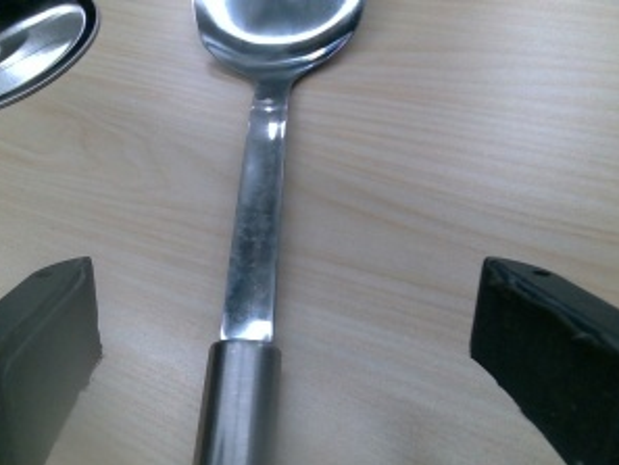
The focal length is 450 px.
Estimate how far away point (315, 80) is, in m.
0.227
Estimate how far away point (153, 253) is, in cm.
18.0
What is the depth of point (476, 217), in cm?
16.8
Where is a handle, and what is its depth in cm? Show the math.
Pixel: (238, 413)
Edge pixels: (201, 418), (274, 423)
Size in pixels = √((274 - 201)² + (423 - 418)²) = 73 px
True size ≈ 2.1 cm
Distance = focal length × true size / size in pixels = 450 × 2.1 / 73 = 12.9 cm
